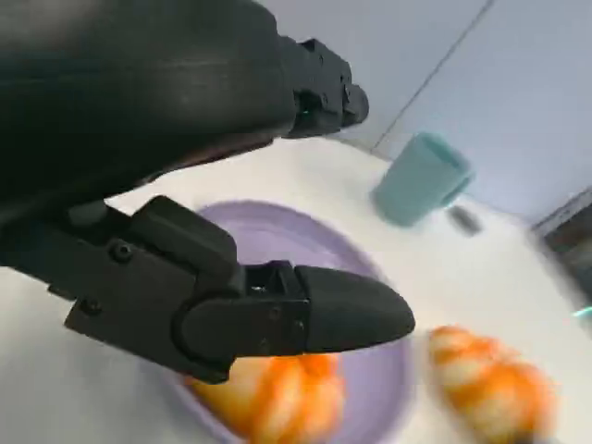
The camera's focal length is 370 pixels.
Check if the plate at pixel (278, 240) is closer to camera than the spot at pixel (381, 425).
no

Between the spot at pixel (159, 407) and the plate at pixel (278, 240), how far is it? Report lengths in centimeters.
16.0

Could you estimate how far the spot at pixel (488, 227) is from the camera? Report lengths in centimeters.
57.5

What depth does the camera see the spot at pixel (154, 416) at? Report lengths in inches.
7.7

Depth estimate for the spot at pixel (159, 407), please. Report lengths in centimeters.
20.0

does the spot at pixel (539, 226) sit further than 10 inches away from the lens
yes

